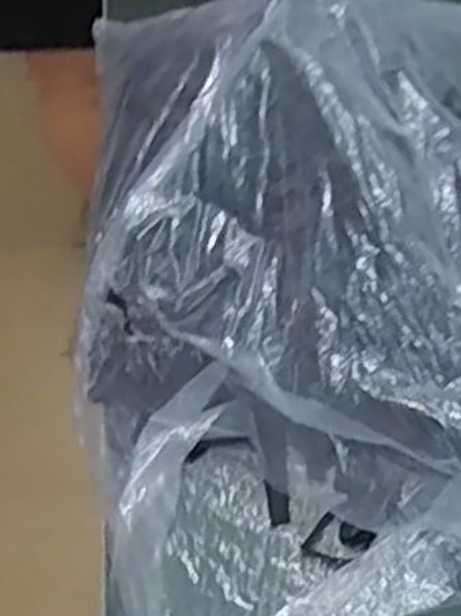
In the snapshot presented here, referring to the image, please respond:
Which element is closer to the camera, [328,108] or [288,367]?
[288,367]

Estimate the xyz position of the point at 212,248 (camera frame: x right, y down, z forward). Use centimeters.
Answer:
(-1.2, -4.3, 65.7)

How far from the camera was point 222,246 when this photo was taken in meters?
0.656

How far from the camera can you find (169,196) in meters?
0.686

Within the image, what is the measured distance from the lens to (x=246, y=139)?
0.683m

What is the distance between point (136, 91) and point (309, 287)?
0.283 m

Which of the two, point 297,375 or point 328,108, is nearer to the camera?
point 297,375

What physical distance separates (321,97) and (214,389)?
0.230 m

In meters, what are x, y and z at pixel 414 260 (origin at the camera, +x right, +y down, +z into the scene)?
(0.119, -0.031, 0.562)

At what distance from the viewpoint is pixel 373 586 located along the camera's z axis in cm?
60.4

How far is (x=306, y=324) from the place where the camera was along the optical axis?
583 millimetres

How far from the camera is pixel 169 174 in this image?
69.6cm

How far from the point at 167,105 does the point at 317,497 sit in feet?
1.114

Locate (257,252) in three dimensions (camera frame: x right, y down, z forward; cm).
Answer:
(2.1, -4.0, 63.9)

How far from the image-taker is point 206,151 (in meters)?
0.690

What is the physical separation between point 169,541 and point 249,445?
96 millimetres

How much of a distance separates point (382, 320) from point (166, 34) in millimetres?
391

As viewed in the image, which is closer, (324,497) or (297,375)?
(297,375)

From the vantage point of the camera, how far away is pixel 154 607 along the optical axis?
0.637m

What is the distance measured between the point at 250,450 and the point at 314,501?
0.215ft

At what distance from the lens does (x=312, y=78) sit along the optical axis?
66.1cm
